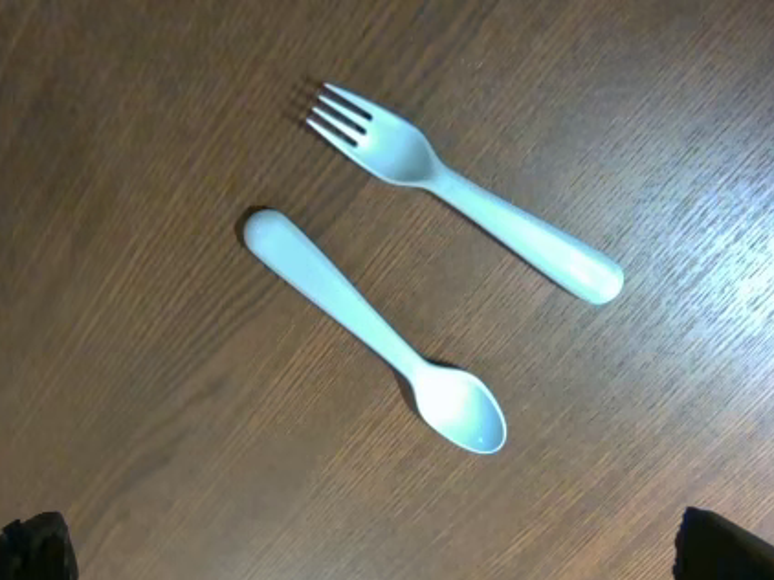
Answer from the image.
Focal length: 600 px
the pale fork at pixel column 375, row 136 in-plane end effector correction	right by 5 mm, up by 41 mm
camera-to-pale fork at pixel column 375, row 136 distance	250 mm
